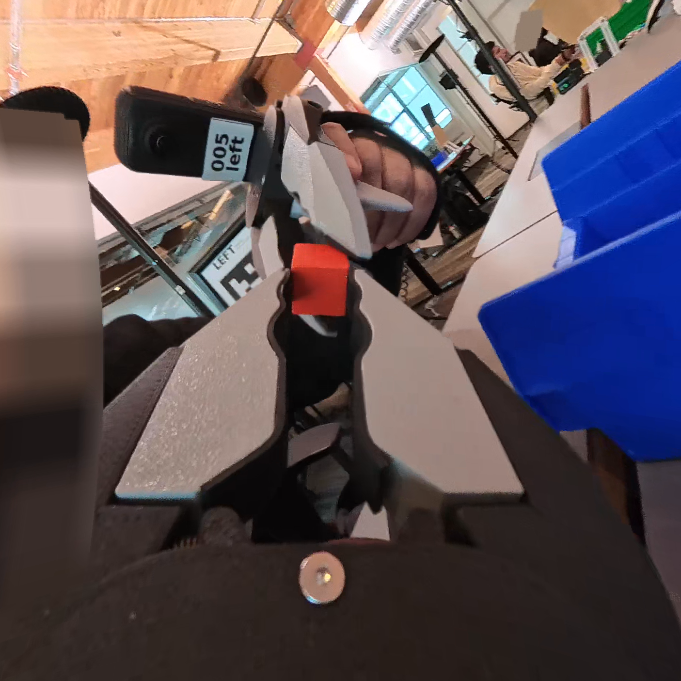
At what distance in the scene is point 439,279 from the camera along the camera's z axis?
3.585 meters

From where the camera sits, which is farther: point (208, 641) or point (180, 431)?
point (180, 431)

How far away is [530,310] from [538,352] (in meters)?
0.021

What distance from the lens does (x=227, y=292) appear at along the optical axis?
905 millimetres

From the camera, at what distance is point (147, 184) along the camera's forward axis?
381.6cm

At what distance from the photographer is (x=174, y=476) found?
66 millimetres

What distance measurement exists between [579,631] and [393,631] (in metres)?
0.022

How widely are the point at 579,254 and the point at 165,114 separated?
0.269 m

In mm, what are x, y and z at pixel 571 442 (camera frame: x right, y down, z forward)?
(120, 52, 216)

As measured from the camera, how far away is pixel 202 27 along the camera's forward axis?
11.503 ft

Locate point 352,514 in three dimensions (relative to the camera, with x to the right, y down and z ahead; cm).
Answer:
(1.6, 25.7, 61.3)

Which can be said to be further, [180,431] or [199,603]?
[180,431]

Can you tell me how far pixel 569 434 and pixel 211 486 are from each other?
21.2 centimetres

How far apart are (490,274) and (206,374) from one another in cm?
46.4

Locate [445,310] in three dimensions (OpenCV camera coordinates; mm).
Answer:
(759, -237, 2892)

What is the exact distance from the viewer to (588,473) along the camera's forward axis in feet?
0.233

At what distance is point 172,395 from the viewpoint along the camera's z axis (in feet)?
0.264

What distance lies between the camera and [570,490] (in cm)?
6.8

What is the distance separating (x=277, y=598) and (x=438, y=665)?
0.019 meters

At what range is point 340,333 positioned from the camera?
0.454 meters

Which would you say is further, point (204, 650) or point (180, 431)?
point (180, 431)
